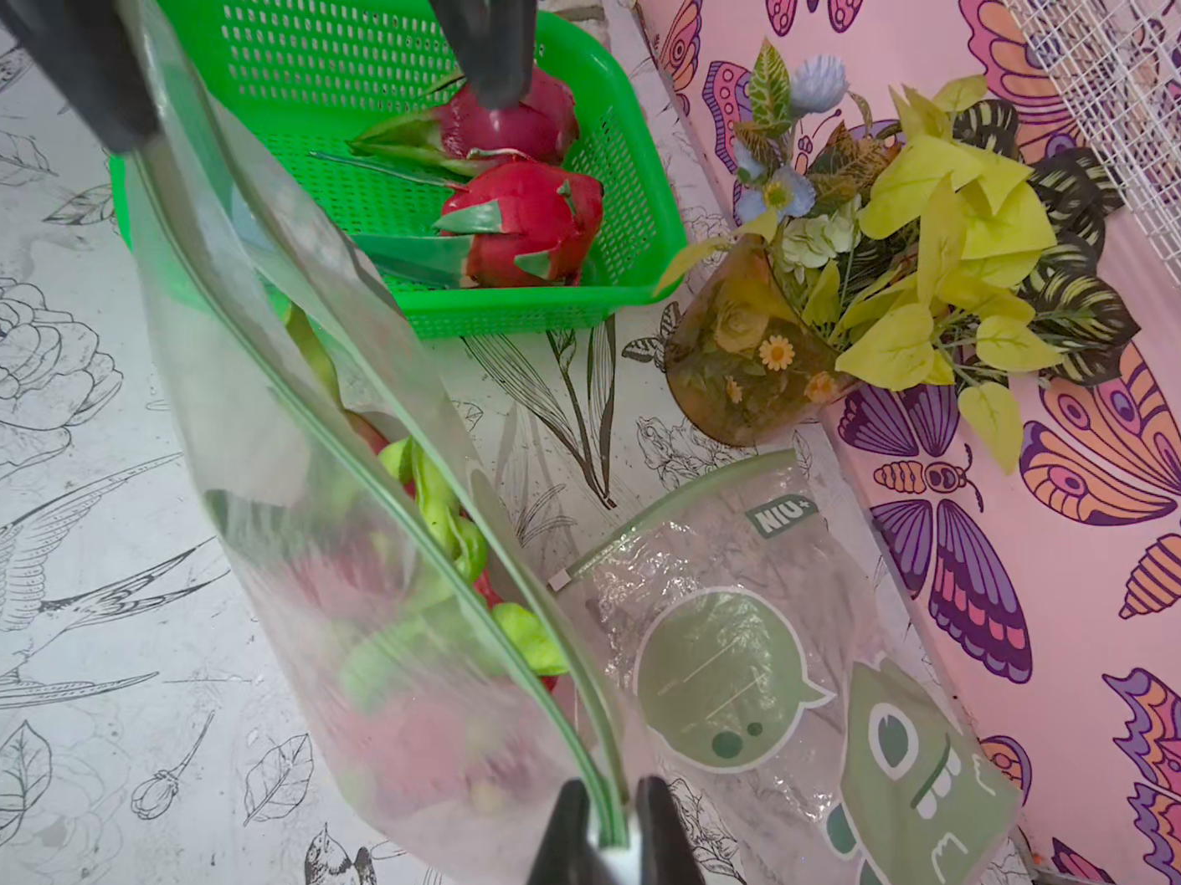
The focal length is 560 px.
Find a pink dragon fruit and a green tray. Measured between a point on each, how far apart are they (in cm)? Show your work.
Pink dragon fruit: pixel (455, 137), depth: about 45.8 cm
Green tray: pixel (310, 68), depth: about 44.1 cm
Gap in the image plane: about 11.7 cm
Depth gap = 45.8 - 44.1 = 1.7 cm
Straight-line distance = sqrt(gap in the image plane^2 + depth gap^2) = sqrt(11.7^2 + 1.7^2) = 11.8 cm
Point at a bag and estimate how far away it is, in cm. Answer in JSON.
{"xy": [723, 615], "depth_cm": 37.8}
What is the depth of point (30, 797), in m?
0.29
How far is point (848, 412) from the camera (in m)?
0.62
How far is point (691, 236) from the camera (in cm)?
62.3
